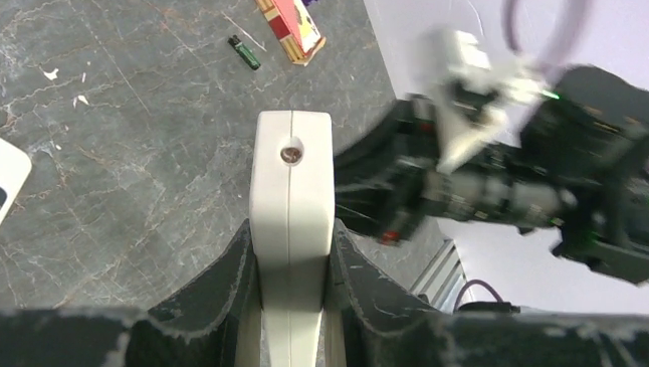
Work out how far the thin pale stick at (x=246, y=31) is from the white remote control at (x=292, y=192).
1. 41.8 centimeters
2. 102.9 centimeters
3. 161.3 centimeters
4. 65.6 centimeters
1
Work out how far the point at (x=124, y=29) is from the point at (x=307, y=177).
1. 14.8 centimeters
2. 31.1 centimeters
2
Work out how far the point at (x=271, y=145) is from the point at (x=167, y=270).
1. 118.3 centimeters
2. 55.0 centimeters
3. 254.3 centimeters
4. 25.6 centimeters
4
